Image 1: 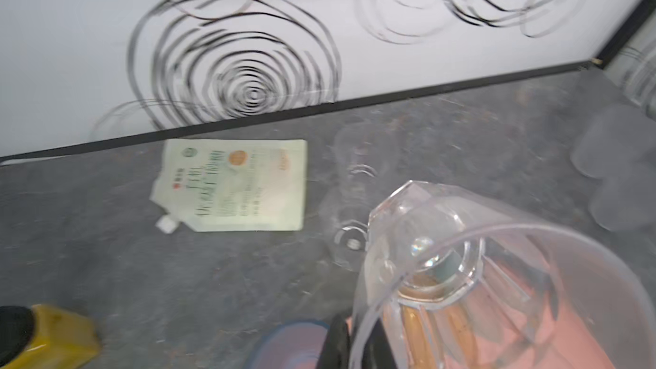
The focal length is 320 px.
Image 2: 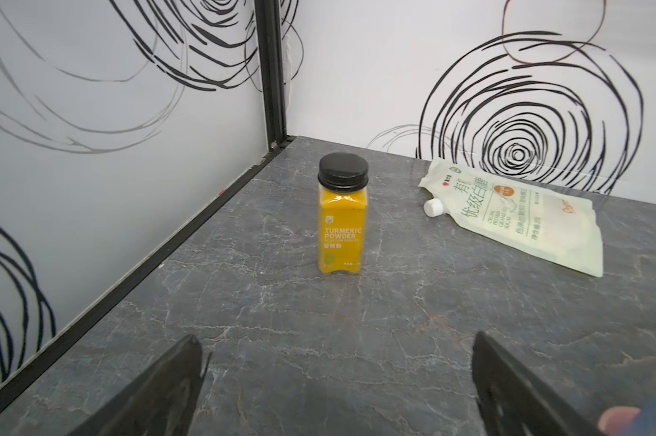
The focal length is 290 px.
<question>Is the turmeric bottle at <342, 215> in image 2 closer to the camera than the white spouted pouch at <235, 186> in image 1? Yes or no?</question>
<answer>Yes.</answer>
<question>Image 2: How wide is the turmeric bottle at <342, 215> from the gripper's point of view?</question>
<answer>0.040 meters.</answer>
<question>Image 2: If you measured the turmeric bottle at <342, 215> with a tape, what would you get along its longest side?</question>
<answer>0.106 meters.</answer>
